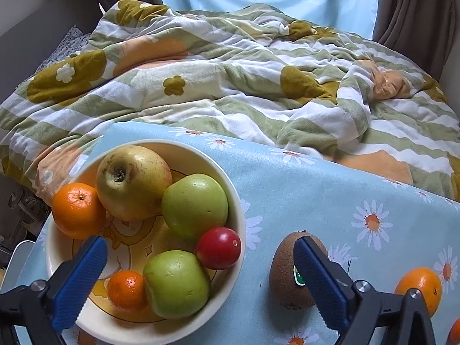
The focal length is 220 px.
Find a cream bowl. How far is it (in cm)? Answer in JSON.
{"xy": [140, 339], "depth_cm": 13.1}
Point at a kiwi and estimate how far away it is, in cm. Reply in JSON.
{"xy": [288, 276], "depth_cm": 14.1}
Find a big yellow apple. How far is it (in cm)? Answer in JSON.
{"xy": [133, 182], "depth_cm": 17.2}
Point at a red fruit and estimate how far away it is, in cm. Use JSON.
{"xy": [218, 248], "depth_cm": 14.2}
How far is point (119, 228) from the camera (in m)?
0.213
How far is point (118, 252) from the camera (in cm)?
19.9
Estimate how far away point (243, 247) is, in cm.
15.6
